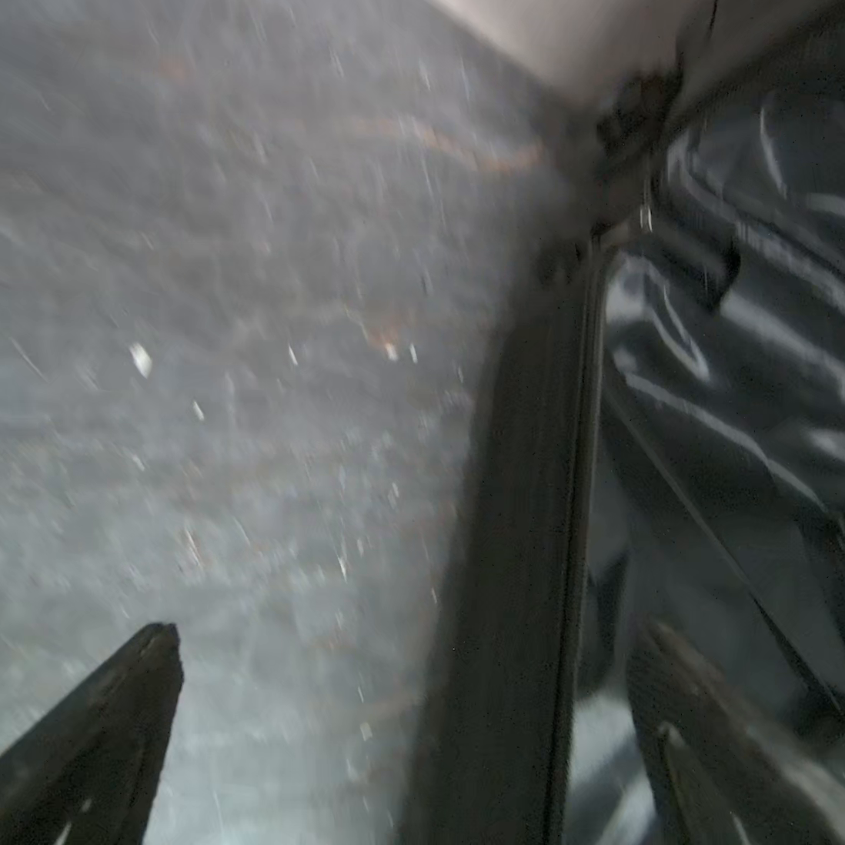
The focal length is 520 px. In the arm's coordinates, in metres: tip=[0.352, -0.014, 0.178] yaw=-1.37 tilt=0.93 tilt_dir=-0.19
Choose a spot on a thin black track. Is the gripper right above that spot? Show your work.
Thin black track: pixel (578, 479)
Where the gripper would land: (241, 614)
Error right in the picture ≈ 0.119 m
Error up in the picture ≈ 0.050 m
Picture right, in the arm's axes = (cos(yaw), sin(yaw)) = (cos(-1.37), sin(-1.37)) = (0.199, -0.980)
Picture up, in the arm's axes = (-sin(yaw), cos(yaw)) = (0.980, 0.199)
Move = error right × picture right + error up × picture up = 0.119 × (0.199, -0.980) + 0.050 × (0.980, 0.199) = (0.073, -0.107) m
Goal = tip + move = (0.352, -0.014) + (0.073, -0.107) = (0.425, -0.121) m
Length of the move = √(0.073² + (-0.107)²) = 0.130 m
Lined up (within 0.02 m)? 0.130 ≥ 0.02, so no
